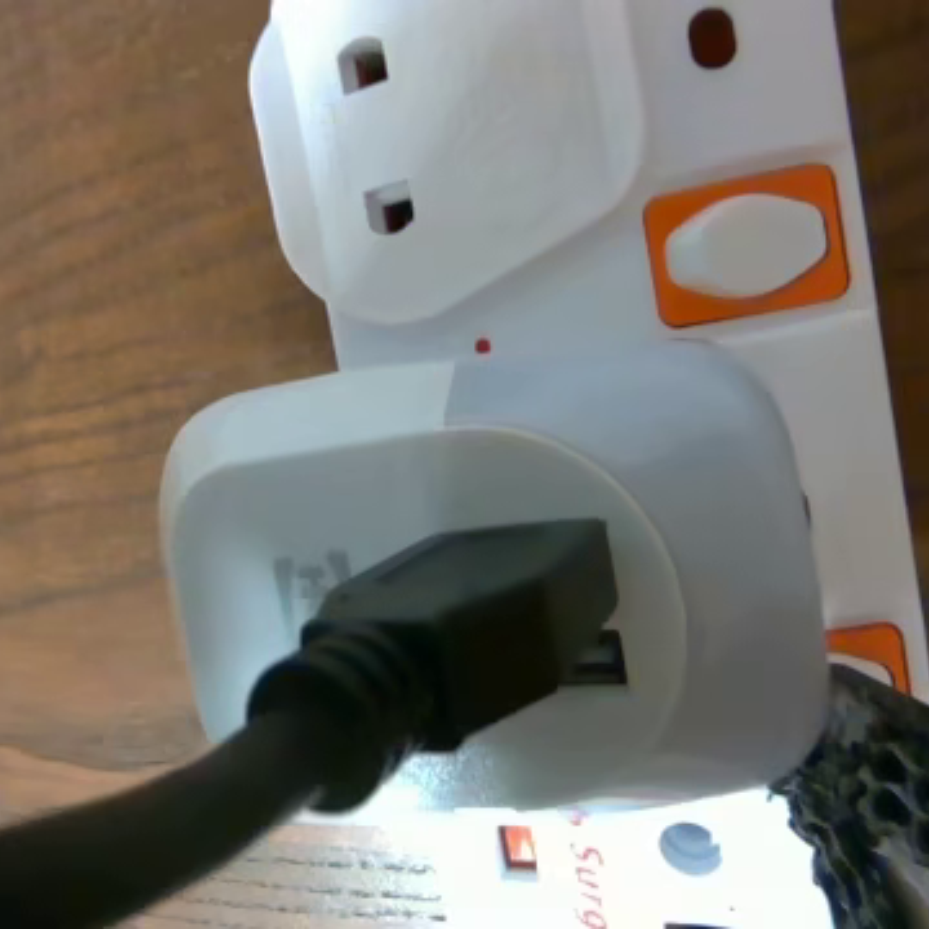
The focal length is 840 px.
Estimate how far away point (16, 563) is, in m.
0.18
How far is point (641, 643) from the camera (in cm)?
7.1
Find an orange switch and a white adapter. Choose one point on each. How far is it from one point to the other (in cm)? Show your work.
Orange switch: at (698, 218), depth ~ 9.4 cm
White adapter: at (336, 465), depth ~ 8.1 cm
Offset in the image plane ~ 4.9 cm
Depth offset = 9.4 - 8.1 = 1.3 cm
Distance = sqrt(offset in the image plane**2 + depth offset**2) = sqrt(4.9**2 + 1.3**2) = 5.1 cm
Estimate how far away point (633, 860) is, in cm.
10.8
